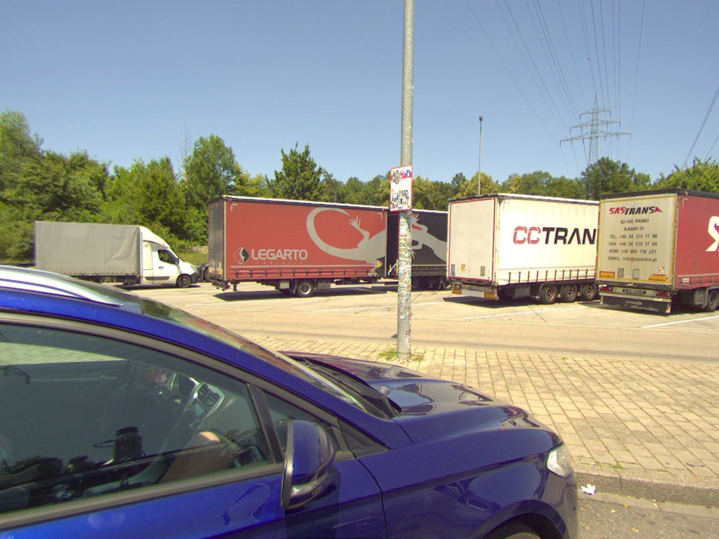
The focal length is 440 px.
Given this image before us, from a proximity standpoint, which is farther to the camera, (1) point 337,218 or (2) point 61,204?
(2) point 61,204

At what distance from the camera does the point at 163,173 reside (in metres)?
36.8

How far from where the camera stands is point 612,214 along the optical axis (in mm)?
16072

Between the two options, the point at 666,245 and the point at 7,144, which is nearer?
the point at 666,245

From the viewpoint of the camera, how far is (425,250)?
74.1 ft

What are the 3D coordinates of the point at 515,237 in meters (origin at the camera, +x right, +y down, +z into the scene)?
(5.75, -1.13, 16.54)

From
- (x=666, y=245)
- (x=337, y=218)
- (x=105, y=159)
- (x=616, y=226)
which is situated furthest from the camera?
(x=105, y=159)

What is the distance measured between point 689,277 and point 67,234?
25.3 meters

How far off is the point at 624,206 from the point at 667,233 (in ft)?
5.98

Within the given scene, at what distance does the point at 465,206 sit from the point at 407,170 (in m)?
11.2

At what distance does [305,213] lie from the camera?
18942mm

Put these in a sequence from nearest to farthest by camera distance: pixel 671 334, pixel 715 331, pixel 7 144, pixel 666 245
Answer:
pixel 671 334 → pixel 715 331 → pixel 666 245 → pixel 7 144

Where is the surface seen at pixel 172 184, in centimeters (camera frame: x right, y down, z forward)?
(-1555, -676, 3641)

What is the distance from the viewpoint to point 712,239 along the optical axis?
16.1 metres

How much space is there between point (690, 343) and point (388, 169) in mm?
7349

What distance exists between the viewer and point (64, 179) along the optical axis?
36.1 metres

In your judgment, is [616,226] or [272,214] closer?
[616,226]

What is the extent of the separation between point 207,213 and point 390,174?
551 inches

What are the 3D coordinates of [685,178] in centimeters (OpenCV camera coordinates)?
(2709, -730, 3764)

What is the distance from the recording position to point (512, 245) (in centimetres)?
1649

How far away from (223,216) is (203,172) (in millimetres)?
25386

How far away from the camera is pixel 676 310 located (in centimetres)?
1550

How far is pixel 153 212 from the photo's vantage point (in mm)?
36567
